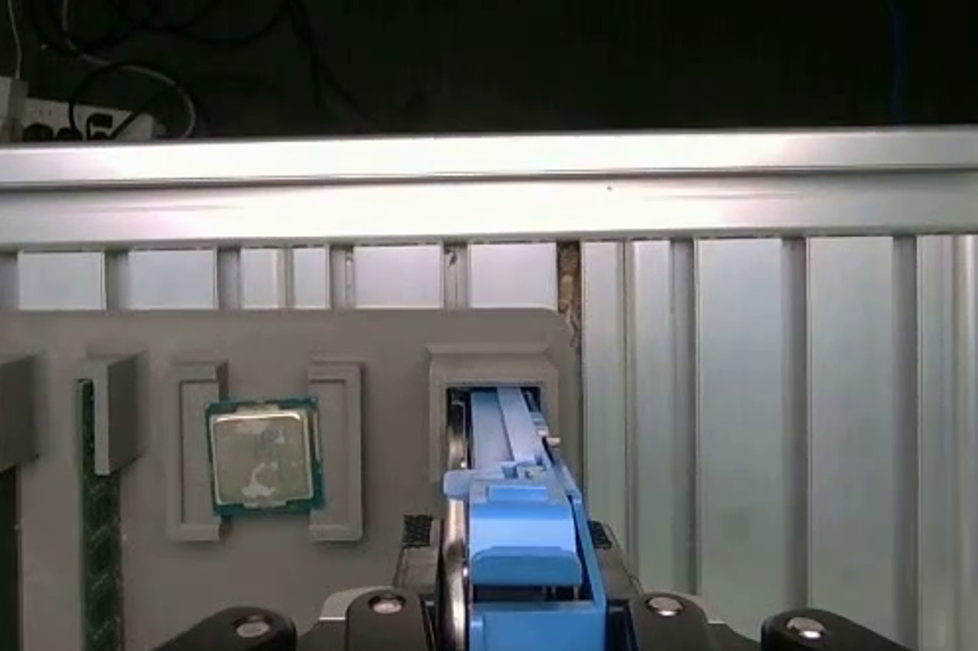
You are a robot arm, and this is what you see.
Width-wise, the chip at (x=265, y=458) comes in at 3.6 cm.
Seen from the camera, the grey holder at (x=387, y=358) lies at a depth of 26.8 cm.
Measured point to point, the slatted table at (x=821, y=393) and the grey holder at (x=387, y=358) are 15.5 cm apart.
In camera coordinates, the slatted table at (x=821, y=393) has a depth of 27.8 cm.
